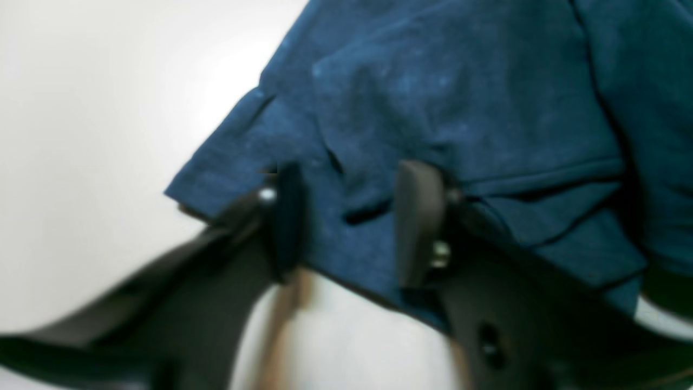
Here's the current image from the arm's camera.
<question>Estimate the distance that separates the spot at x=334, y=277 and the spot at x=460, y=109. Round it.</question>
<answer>8 cm.</answer>
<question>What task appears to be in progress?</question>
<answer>The gripper appears to be manipulating a piece of fabric, possibly to fold or straighten it.</answer>
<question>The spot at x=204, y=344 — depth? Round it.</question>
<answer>6 cm.</answer>
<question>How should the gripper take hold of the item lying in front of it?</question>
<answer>Pinch an edge or corner gently.</answer>
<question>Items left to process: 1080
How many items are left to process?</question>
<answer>1080 items</answer>
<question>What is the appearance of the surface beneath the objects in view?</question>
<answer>It is a plain, pale, whitish surface.</answer>
